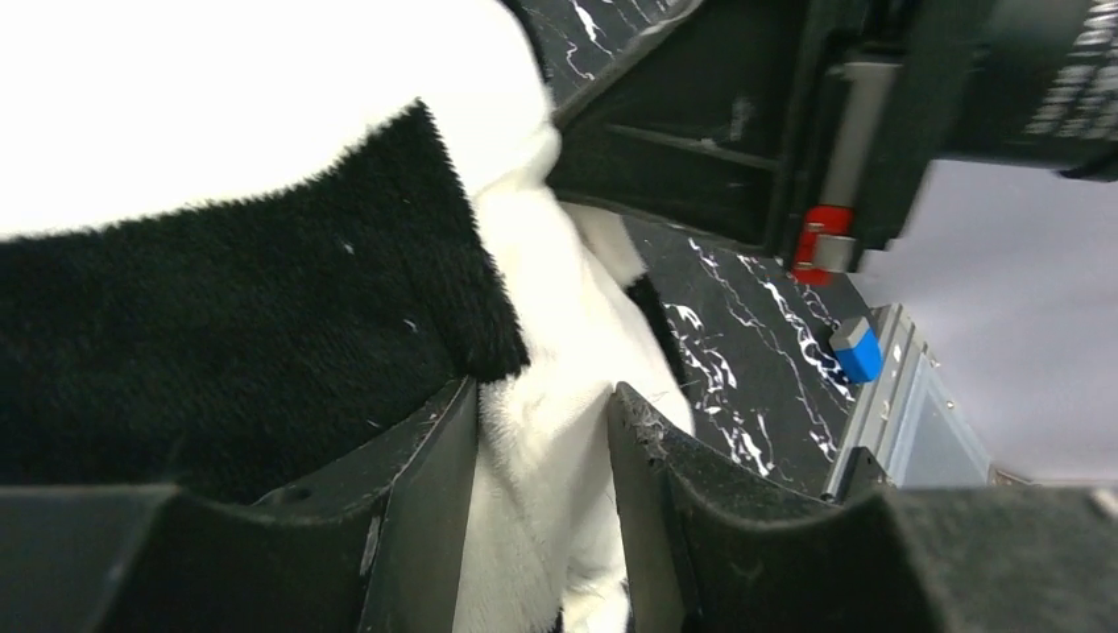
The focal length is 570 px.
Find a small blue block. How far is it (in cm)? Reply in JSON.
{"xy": [857, 351], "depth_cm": 50.9}
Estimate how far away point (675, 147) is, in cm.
14.4
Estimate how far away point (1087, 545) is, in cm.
3.1
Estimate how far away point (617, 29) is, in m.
0.444
